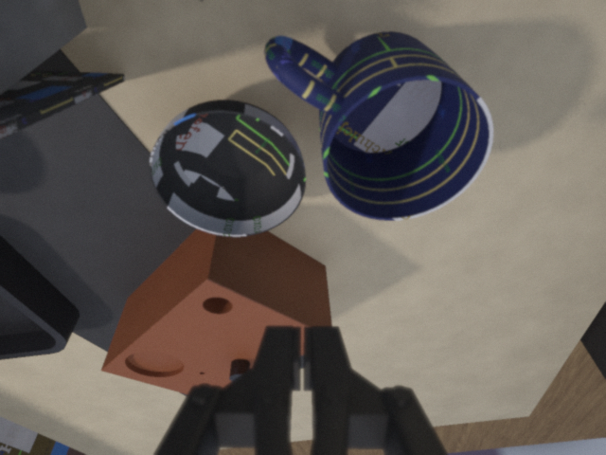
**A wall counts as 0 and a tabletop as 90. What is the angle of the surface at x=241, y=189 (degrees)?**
Around 49 deg.

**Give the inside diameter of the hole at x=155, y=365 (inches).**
Around 1.7 inches.

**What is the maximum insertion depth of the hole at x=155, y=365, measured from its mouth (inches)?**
Around 0.2 inches.

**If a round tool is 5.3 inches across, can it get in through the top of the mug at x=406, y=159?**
No.

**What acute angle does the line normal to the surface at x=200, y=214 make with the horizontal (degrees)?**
Around 9 deg.

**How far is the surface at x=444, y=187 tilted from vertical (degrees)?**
Around 1 deg.

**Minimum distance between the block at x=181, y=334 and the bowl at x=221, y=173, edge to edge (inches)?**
Around 0.3 inches.

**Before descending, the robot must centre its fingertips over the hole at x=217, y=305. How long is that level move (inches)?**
Around 4.1 inches.

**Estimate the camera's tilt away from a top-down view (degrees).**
Around 44 deg.

